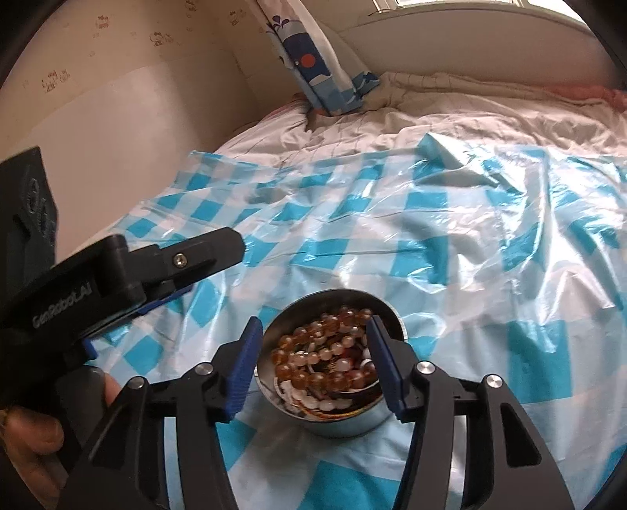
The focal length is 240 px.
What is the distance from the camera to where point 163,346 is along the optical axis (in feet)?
0.855

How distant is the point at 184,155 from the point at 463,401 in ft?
3.381

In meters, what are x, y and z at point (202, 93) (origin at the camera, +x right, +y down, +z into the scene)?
(-0.500, -0.758, 0.789)

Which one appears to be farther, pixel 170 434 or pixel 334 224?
pixel 334 224

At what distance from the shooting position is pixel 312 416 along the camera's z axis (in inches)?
4.83

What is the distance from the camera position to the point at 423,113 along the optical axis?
599 millimetres

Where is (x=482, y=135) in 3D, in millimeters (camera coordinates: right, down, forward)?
(339, -257, 348)

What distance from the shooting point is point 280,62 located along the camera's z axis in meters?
0.826

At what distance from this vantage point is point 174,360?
0.186 m

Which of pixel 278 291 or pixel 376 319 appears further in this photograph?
pixel 278 291

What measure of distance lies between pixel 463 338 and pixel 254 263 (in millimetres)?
259

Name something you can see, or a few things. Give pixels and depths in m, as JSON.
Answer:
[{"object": "round metal tin", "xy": [345, 428], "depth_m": 0.113}]

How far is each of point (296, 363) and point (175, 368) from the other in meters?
0.128

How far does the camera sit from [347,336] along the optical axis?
155mm

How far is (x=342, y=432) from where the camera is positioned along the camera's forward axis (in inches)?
4.68

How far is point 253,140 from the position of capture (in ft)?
2.100

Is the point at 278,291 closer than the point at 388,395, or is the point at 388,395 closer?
the point at 388,395

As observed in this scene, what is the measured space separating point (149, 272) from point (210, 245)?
3.3 centimetres
